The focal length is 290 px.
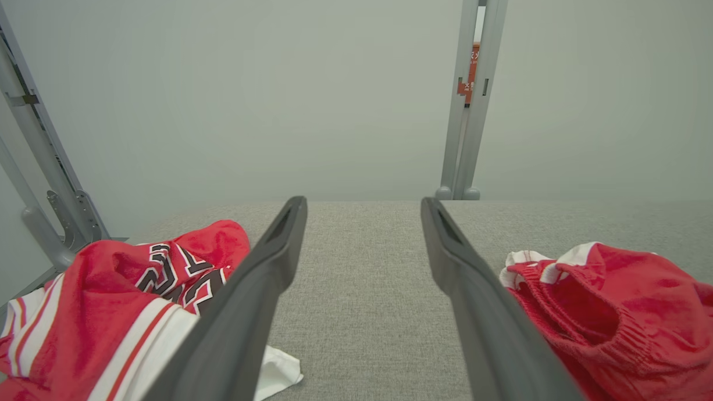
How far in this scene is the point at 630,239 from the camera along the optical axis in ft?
1.047

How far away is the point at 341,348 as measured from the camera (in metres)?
0.216

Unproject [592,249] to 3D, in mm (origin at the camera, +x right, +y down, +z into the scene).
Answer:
(182, 38, 215)

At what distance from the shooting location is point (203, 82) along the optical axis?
606 mm

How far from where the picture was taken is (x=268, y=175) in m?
0.713

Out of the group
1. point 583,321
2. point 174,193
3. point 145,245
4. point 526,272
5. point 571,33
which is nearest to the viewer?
point 583,321

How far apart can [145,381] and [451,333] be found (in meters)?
0.215

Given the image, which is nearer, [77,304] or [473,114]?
[77,304]

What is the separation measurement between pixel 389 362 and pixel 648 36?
773mm

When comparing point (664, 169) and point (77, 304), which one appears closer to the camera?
point (77, 304)

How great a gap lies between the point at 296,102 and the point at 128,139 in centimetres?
44.0

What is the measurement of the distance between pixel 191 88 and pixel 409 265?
0.618 metres

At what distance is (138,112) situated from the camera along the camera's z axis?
64.3 centimetres

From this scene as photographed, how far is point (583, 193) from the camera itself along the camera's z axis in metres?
0.692

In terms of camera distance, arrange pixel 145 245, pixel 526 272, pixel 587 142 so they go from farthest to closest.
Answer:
pixel 587 142, pixel 145 245, pixel 526 272

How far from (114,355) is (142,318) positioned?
0.027 meters

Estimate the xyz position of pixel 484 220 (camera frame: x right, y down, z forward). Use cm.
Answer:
(16.5, 2.5, 36.3)

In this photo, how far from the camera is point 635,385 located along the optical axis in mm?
140

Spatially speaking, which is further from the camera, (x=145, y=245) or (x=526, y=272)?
(x=145, y=245)

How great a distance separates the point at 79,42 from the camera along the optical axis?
0.569 metres

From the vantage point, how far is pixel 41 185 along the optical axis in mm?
720

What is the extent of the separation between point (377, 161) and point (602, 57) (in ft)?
1.658

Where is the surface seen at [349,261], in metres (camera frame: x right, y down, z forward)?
(-0.007, 0.063, 0.294)
